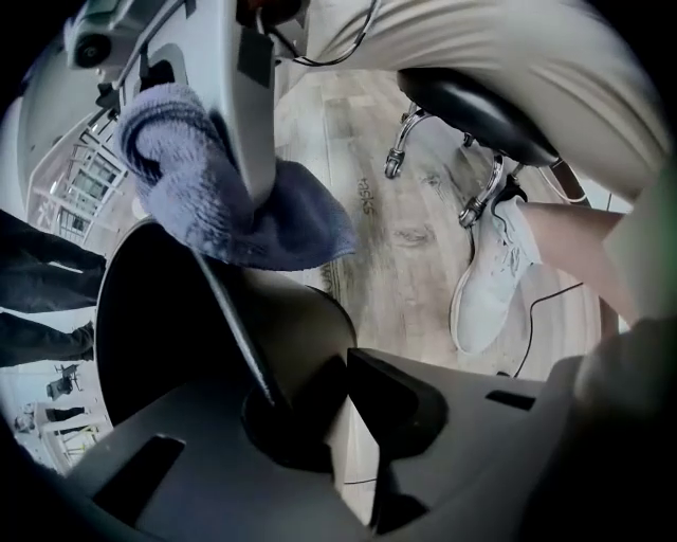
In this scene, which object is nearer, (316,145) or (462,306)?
(462,306)

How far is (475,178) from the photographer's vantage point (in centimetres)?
31.3

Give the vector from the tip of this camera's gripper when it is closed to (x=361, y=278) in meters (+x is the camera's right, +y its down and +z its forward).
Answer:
(0.030, -0.038, 0.174)

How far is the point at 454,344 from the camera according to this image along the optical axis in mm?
235

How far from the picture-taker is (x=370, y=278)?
282 mm

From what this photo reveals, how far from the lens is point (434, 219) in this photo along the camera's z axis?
0.973 ft

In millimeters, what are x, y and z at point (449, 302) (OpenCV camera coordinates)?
(199, 58, 255)

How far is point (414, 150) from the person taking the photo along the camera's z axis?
352mm

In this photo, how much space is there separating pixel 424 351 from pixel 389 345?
6.4 centimetres

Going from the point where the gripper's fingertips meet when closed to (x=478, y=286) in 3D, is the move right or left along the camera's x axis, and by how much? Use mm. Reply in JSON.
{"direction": "right", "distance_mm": 211}

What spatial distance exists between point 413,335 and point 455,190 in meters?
0.345

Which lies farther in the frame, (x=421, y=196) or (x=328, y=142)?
(x=328, y=142)

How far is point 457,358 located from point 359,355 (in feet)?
0.853

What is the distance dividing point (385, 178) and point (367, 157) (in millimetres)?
88

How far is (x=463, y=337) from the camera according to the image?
21.2 cm

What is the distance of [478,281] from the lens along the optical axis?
206mm

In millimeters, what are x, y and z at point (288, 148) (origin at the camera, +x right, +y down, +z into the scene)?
(-156, -367, 400)

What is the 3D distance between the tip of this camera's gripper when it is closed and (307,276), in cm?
20.2

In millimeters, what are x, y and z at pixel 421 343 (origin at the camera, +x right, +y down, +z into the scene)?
(141, 127, 244)

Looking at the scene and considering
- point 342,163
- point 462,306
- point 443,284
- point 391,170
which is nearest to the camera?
point 462,306

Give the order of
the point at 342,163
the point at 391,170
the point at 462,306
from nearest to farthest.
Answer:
the point at 462,306
the point at 391,170
the point at 342,163

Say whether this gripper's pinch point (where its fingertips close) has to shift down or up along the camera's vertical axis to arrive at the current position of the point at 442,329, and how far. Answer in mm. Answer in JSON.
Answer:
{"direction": "down", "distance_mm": 52}

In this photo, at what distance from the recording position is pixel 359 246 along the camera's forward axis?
299mm

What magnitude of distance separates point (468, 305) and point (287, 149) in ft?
1.925

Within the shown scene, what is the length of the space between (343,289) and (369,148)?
0.379 meters

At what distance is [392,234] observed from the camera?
298 mm

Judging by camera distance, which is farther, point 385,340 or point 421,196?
point 421,196
